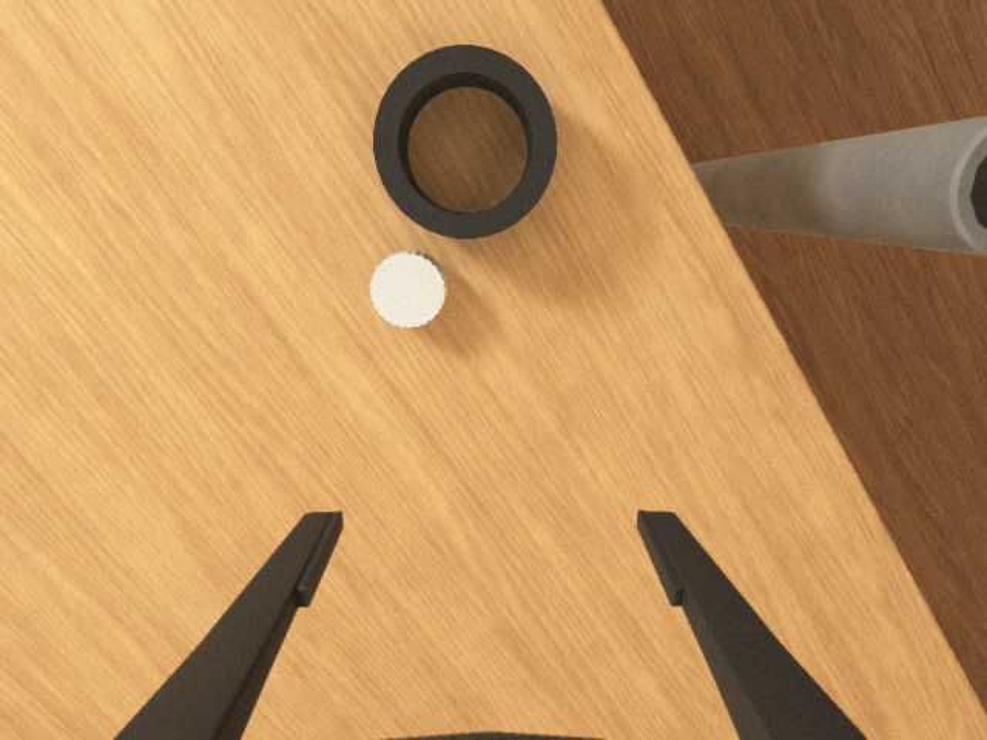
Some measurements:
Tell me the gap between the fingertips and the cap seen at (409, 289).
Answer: 28.5 cm
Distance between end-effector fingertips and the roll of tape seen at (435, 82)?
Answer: 29.7 cm
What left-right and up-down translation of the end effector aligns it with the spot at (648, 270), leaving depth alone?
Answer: 10.6 cm to the right / 1.7 cm up
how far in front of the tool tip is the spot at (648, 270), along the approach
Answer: 30.6 cm
